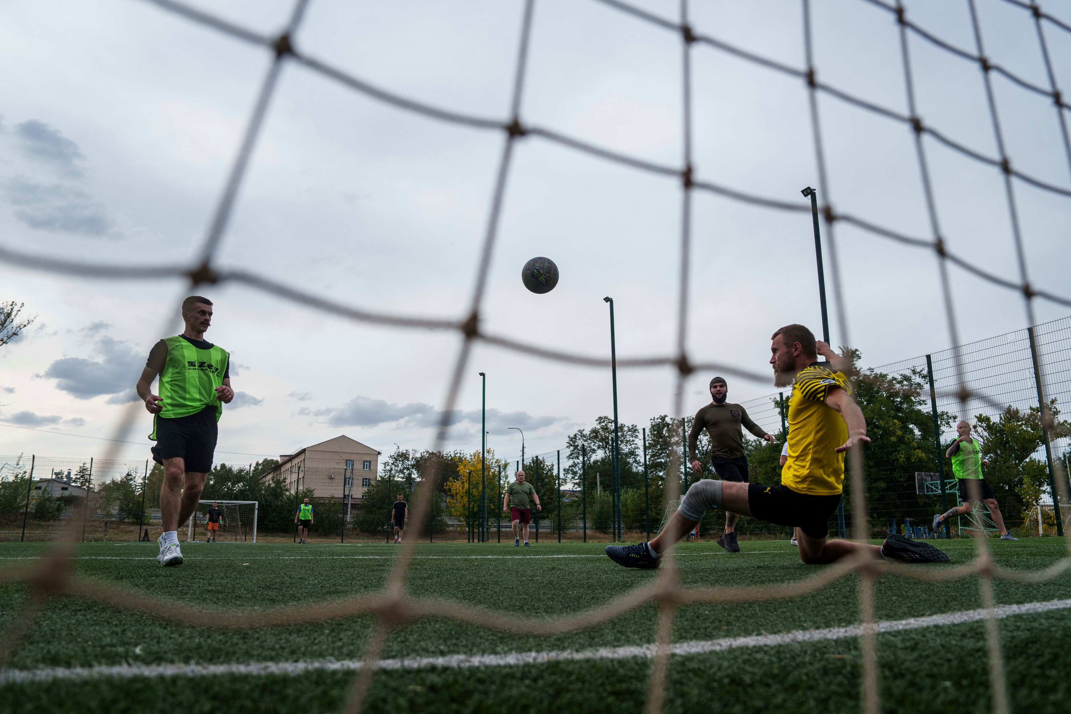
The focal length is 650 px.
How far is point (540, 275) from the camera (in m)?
5.020
